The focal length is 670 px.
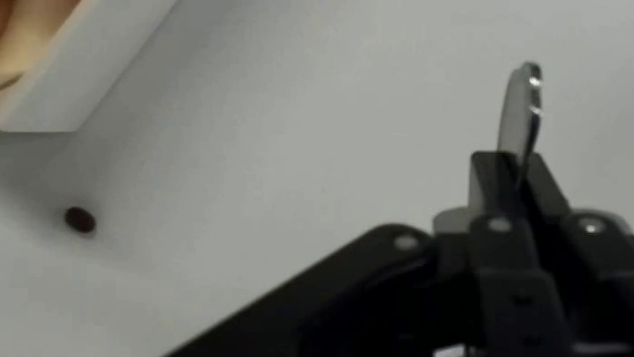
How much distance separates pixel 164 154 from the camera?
265mm

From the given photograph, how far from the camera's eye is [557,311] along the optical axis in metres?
0.09

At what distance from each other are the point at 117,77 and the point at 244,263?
8.6 centimetres

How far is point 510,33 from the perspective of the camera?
260mm

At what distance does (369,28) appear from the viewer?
261mm

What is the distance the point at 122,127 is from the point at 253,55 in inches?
2.26

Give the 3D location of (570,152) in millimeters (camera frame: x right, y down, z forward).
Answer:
(103, -10, 262)

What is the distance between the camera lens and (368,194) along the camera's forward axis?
26.5 centimetres

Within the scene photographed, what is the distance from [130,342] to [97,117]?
0.286 ft

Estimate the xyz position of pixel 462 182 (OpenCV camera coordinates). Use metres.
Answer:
(0.058, 0.002, 0.264)

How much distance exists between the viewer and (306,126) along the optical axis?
264 mm

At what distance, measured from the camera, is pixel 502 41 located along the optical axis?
0.26 m

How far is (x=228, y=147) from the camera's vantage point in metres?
0.27

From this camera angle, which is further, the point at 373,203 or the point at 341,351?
the point at 373,203

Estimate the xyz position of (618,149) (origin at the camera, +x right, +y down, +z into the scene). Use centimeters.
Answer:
(12.3, -1.1, 26.2)

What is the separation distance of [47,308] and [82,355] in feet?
0.07

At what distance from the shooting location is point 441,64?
0.858 feet

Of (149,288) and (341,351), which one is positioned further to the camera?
(149,288)

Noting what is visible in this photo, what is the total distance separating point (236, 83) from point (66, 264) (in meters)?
0.09

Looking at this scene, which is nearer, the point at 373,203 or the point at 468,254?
the point at 468,254

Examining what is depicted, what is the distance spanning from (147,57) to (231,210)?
68 millimetres
